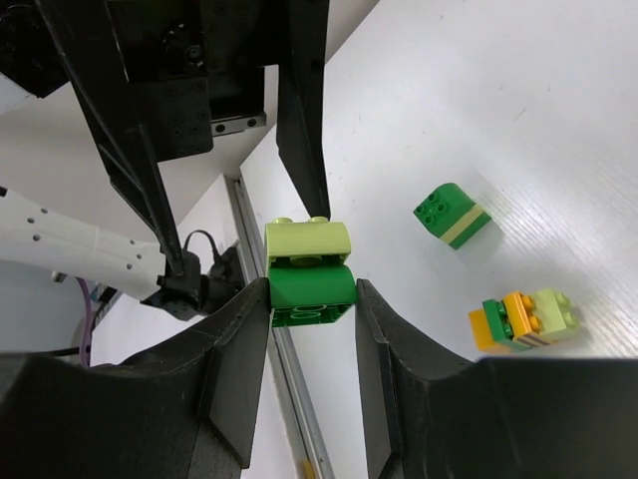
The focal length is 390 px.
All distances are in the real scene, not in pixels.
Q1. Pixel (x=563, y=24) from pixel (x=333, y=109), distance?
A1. about 32.8 centimetres

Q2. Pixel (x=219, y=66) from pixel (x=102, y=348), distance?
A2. about 96.7 centimetres

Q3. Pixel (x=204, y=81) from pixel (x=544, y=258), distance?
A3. about 30.8 centimetres

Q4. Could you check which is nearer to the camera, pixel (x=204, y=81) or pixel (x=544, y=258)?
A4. pixel (x=204, y=81)

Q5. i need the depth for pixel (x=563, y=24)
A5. about 40.4 centimetres

